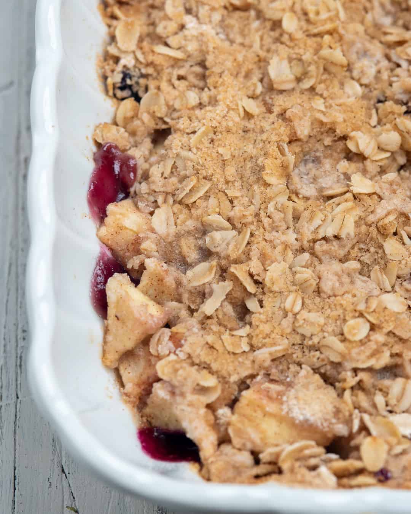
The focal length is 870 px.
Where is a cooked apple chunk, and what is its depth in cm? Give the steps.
Position in the image: (288, 414)
Opposite edges: (230, 424), (344, 404)
Apparent span = √((344 - 230)² + (424 - 404)²) = 116 px
Physical span ≈ 3.5 cm
Distance from the camera = focal length · physical span / apparent span = 870 · 3.5 / 116 = 26.2 cm
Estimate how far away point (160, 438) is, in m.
0.269
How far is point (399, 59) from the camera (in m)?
0.327
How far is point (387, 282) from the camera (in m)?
0.285
